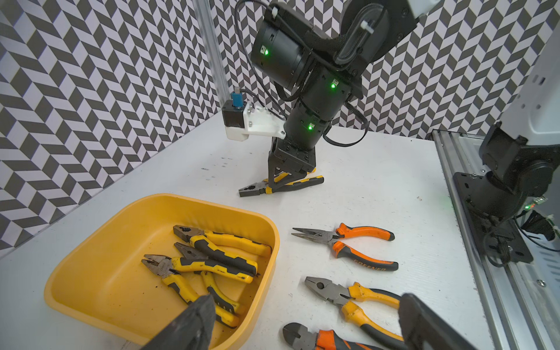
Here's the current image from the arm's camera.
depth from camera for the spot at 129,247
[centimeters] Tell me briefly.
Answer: Depth: 30.7 centimetres.
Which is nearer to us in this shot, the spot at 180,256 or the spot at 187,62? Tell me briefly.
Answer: That's the spot at 180,256.
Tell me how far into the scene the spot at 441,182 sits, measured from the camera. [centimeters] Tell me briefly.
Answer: Looks like 43.0 centimetres.
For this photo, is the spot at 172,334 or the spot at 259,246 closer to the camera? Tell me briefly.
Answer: Pretty sure it's the spot at 172,334.
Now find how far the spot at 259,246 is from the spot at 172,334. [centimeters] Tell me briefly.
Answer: It comes to 24.3 centimetres.
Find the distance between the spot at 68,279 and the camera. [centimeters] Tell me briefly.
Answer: It's about 24.0 centimetres away.
